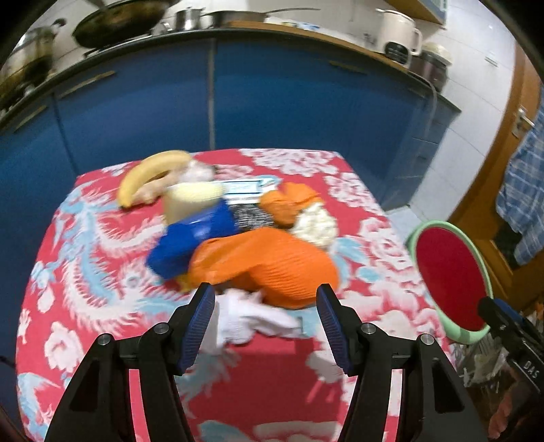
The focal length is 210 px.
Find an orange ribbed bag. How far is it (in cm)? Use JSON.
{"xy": [267, 260], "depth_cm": 14.1}
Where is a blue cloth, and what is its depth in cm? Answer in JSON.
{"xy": [169, 260], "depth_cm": 14.0}
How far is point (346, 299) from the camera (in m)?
0.20
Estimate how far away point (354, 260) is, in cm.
23.0
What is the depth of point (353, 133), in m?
0.61
